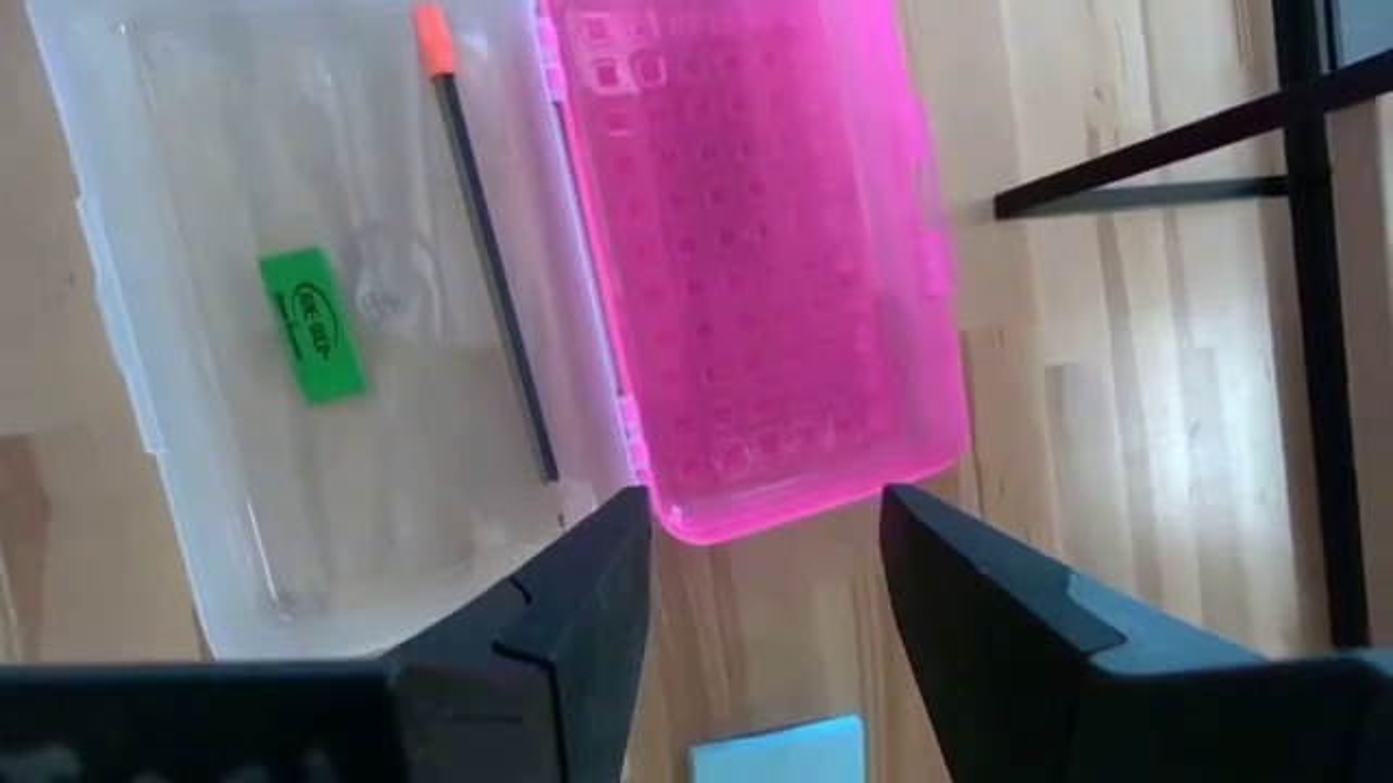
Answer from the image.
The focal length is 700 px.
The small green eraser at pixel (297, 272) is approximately 21 millimetres in width.
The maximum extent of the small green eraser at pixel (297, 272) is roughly 50 millimetres.
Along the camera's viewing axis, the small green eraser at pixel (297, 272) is 228 millimetres out.
